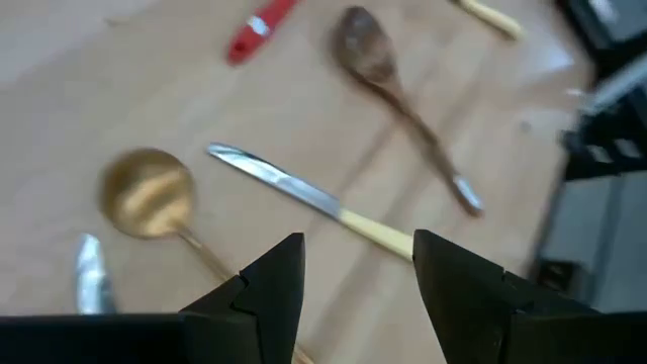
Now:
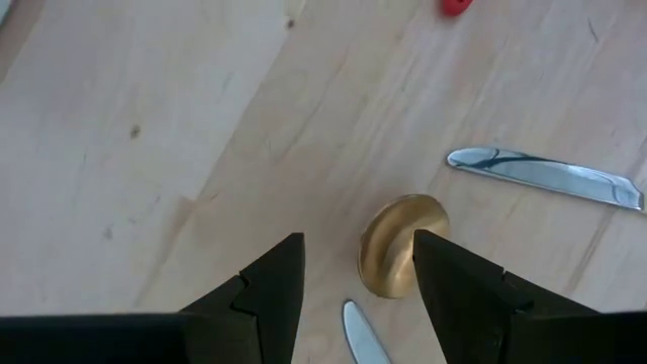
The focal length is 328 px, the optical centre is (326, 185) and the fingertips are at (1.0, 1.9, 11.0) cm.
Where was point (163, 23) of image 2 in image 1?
out of view
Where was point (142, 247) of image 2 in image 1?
out of view
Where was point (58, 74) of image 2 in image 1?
out of view
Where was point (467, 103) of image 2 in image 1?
[232, 118]
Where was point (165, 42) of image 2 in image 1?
out of view
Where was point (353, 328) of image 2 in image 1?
[86, 258]
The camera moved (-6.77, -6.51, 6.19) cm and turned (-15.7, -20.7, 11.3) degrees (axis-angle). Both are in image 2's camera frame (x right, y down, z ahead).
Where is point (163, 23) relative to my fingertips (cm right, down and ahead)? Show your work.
Match in image 1: out of view, so can't triangulate
Estimated depth ≈ 14.3 cm
Right of the camera = (x − centre x) × depth / focal length = (163 − 326) × 14.3 / 328 = -7.1 cm
Down from the camera = (y − centre y) × depth / focal length = (23 − 185) × 14.3 / 328 = -7.1 cm
Offset = (right, down, depth) − fingertips = (-7.1, -7.1, 14.3) − (1.0, 1.9, 11.0) = (-8.1, -9.0, 3.3) cm
Between the fingers? no
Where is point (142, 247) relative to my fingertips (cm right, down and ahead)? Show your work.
Match in image 1: out of view, so can't triangulate
Estimated depth ≈ 14.6 cm
Right of the camera = (x − centre x) × depth / focal length = (142 − 326) × 14.6 / 328 = -8.2 cm
Down from the camera = (y − centre y) × depth / focal length = (247 − 185) × 14.6 / 328 = 2.8 cm
Offset = (right, down, depth) − fingertips = (-8.2, 2.8, 14.6) − (1.0, 1.9, 11.0) = (-9.2, 0.9, 3.6) cm
Between the fingers? no
